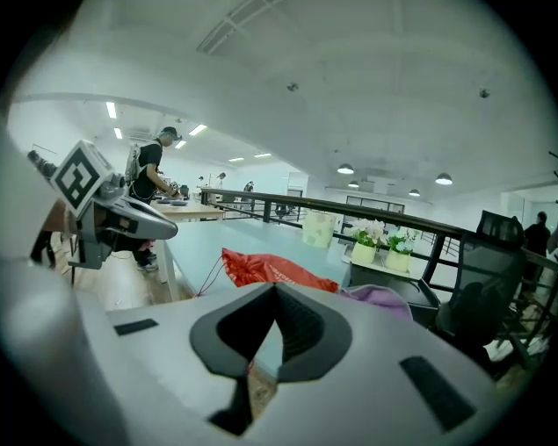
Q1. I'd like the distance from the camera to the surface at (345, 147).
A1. 3.83 m

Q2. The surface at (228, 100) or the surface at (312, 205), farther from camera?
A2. the surface at (228, 100)

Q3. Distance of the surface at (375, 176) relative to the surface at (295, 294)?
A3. 6.54 m

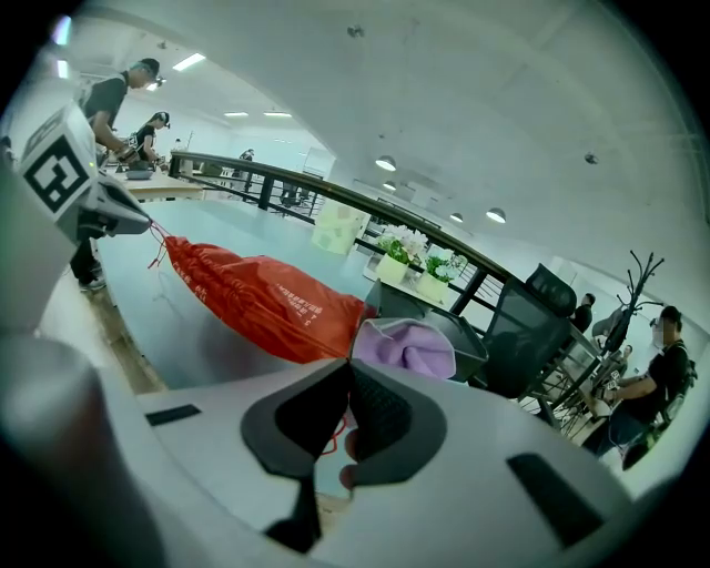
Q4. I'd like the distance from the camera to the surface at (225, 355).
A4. 0.16 m

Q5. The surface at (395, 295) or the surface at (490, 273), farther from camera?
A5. the surface at (490, 273)

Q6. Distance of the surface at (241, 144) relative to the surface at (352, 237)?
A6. 6.07 m

